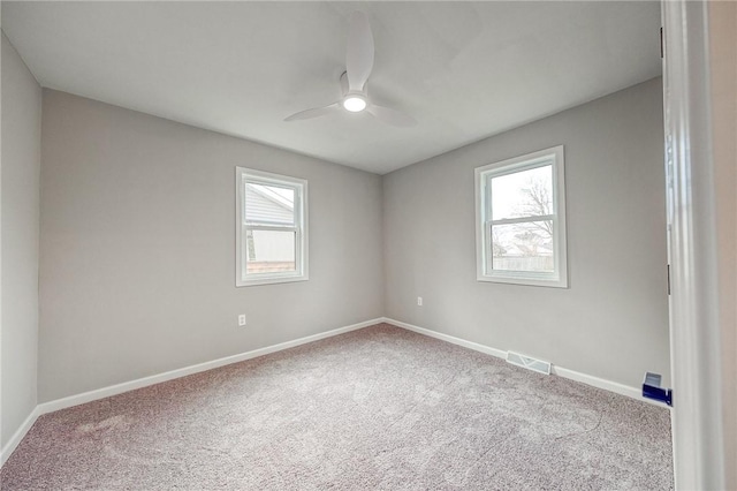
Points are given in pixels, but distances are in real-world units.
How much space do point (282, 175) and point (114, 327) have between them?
2158 mm

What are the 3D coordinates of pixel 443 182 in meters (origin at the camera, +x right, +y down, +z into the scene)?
(0.96, -0.80, 3.66)

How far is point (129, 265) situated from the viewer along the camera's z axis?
8.16 ft

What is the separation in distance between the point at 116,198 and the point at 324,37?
2170 millimetres

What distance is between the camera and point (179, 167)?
2.75 m

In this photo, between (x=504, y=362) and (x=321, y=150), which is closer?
(x=504, y=362)

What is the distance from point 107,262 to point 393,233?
3259mm

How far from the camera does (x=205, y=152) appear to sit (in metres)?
2.91

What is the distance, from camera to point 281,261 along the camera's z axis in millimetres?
3539

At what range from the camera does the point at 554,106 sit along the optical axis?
99.8 inches

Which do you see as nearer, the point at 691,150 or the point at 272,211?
the point at 691,150

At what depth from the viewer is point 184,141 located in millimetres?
2781

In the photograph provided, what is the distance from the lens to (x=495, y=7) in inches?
60.1

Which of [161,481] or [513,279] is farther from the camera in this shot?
[513,279]

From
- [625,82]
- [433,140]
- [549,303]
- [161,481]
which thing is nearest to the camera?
[161,481]

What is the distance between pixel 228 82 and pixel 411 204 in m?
2.64

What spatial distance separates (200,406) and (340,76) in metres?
2.67

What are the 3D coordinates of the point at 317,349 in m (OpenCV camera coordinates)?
(-0.60, 1.22, 3.38)

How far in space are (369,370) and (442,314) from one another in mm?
1339

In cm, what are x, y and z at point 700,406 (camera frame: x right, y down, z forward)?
(60, 29, 52)

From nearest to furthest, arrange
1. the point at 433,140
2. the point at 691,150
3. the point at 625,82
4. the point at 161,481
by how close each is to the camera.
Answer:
the point at 691,150 < the point at 161,481 < the point at 625,82 < the point at 433,140

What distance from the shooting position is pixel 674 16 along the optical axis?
56 cm

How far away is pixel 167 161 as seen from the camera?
8.82 feet
